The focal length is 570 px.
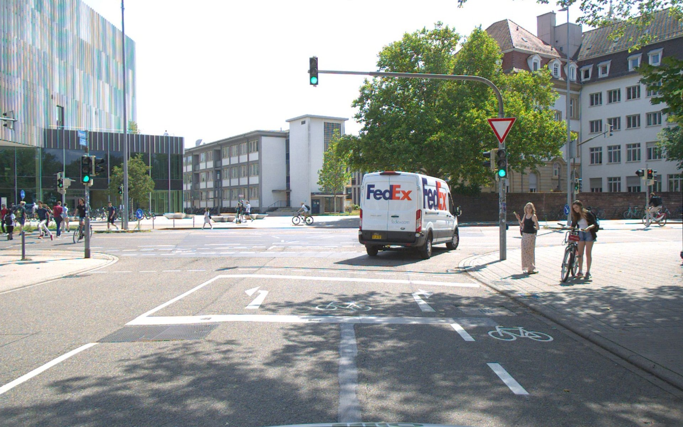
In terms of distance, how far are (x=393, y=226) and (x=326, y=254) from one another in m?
2.86

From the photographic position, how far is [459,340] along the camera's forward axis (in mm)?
6788

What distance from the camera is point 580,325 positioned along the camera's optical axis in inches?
298

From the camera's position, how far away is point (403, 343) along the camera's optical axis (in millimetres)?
6644

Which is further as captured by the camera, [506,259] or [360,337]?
[506,259]

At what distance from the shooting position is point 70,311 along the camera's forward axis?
8926mm

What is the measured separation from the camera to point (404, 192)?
55.3 ft

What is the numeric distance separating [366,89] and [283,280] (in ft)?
138

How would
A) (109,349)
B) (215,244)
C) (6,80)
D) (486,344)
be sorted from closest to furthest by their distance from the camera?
(109,349) → (486,344) → (215,244) → (6,80)

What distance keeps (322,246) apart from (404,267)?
747 centimetres

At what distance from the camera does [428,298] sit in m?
9.98

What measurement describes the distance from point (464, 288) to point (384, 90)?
41.1 meters

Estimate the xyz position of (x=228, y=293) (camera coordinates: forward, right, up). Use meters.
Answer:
(10.27, -2.12, -1.42)

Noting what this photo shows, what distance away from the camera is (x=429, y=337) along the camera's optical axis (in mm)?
7038

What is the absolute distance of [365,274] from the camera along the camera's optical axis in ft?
44.0

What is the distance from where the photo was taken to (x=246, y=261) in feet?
55.6

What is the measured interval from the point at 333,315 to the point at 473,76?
11098mm

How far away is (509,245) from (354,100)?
32809mm

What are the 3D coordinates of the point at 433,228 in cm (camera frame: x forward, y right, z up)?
(1805, 272, -57)

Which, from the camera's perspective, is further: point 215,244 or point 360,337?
point 215,244

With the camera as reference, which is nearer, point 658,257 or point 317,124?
point 658,257

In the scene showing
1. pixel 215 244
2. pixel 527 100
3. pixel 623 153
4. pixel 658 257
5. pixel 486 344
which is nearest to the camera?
pixel 486 344

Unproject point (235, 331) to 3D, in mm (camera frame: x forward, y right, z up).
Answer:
(7218, -1399, -1447)
